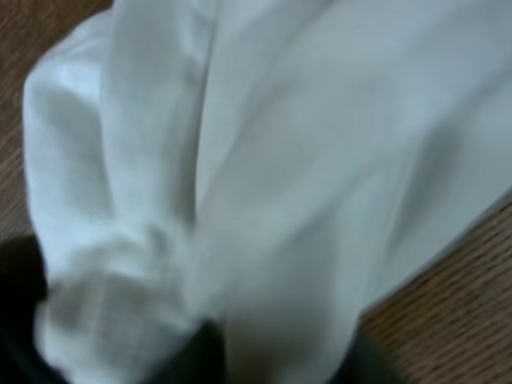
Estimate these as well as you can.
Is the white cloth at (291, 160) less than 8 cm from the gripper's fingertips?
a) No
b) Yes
b)
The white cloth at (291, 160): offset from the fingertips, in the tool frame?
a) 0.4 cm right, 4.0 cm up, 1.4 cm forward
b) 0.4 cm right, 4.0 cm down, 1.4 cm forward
a)
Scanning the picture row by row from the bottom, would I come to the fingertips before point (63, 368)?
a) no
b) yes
a)
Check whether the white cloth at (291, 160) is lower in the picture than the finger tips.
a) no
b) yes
a)
